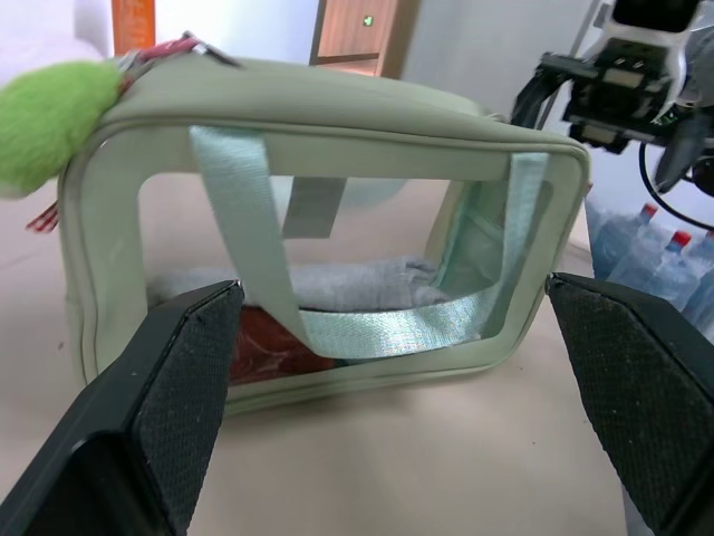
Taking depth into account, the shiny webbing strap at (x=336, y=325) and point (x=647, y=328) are 6.1 in apart.
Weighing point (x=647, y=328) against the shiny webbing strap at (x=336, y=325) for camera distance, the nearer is point (x=647, y=328).
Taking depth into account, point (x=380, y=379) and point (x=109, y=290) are 6.1 in apart.
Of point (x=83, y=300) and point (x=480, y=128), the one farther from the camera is point (x=480, y=128).
